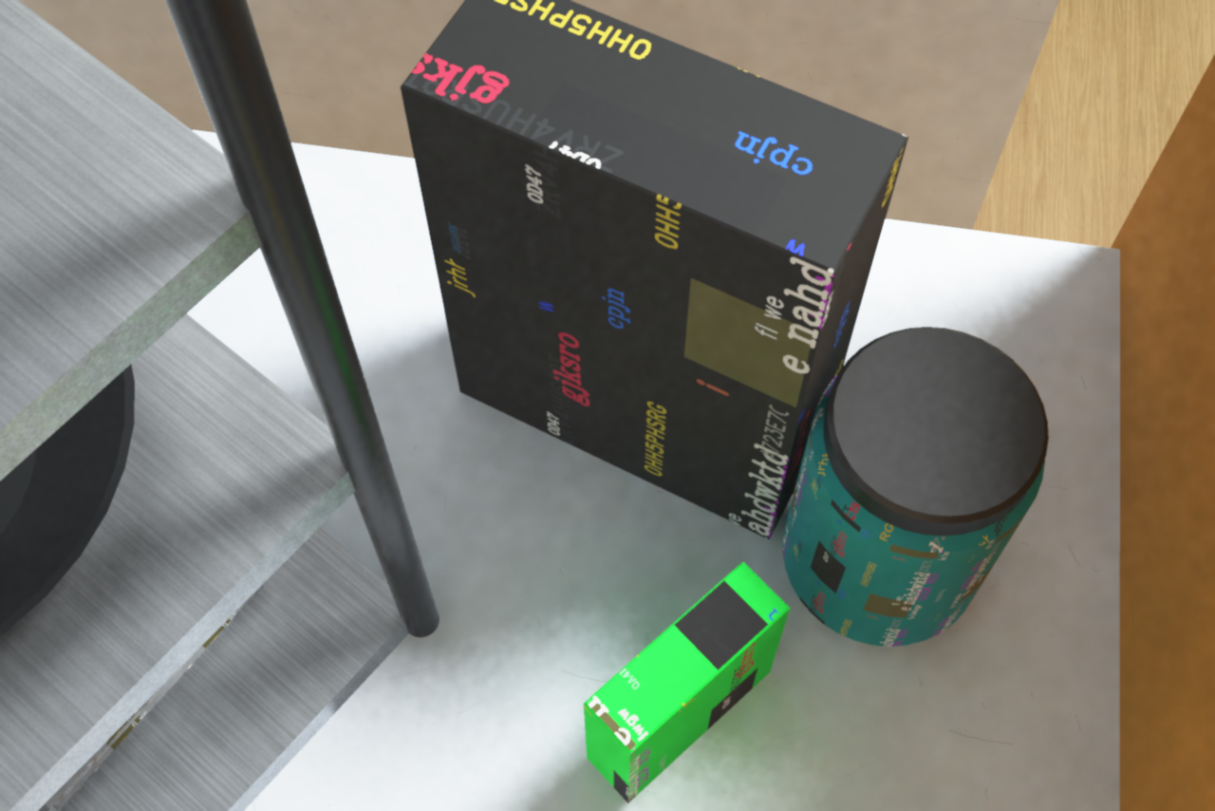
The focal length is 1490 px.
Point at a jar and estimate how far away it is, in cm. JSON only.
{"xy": [912, 483], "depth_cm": 50.9}
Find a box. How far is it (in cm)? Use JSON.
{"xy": [683, 682], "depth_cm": 52.9}
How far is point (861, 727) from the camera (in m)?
0.602
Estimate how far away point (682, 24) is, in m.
1.135
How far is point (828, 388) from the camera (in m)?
0.548
